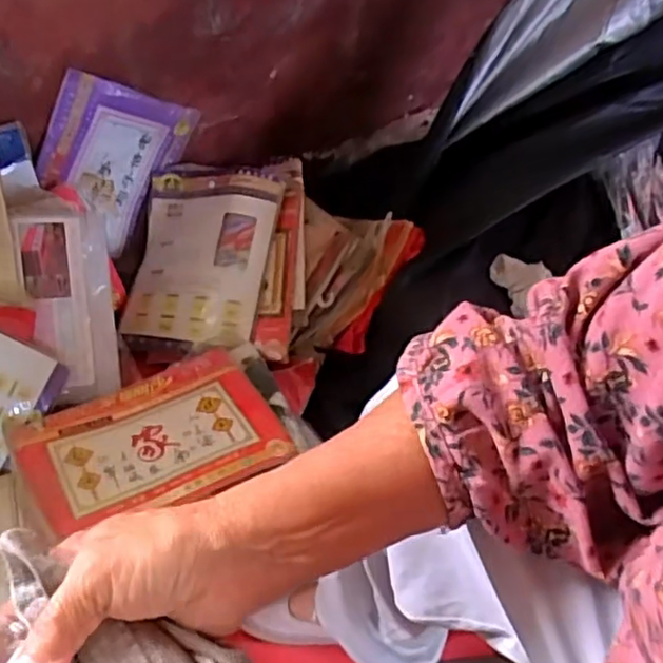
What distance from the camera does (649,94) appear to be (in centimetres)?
95.0

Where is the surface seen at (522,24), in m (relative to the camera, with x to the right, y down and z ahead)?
(0.243, -0.401, 0.962)

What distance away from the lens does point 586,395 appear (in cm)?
31.6

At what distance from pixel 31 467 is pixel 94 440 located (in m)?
0.075

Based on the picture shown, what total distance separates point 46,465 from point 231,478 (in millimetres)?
206

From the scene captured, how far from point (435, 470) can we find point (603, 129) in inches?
29.50

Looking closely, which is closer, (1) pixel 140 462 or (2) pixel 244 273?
(1) pixel 140 462

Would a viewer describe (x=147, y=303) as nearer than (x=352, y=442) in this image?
No

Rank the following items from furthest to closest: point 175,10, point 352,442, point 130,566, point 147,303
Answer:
point 147,303 > point 175,10 > point 352,442 > point 130,566

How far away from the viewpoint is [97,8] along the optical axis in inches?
31.05

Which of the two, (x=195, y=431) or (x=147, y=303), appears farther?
(x=147, y=303)

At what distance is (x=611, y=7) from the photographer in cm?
94.6

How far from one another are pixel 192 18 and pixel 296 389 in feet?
1.635

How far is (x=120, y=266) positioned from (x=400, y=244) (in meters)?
0.446

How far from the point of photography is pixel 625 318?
0.999ft

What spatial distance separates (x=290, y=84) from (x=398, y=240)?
0.375 m

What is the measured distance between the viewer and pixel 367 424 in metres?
0.327

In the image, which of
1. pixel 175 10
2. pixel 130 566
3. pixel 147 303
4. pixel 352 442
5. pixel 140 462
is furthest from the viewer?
pixel 147 303

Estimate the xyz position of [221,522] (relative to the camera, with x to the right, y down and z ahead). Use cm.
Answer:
(-4.8, 8.3, 28.0)

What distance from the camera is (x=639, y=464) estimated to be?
0.299 m

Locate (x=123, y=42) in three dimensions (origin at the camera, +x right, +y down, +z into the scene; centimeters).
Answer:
(-26.3, -35.2, 83.9)

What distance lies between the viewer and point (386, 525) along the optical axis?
0.314 m

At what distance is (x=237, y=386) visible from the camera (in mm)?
818
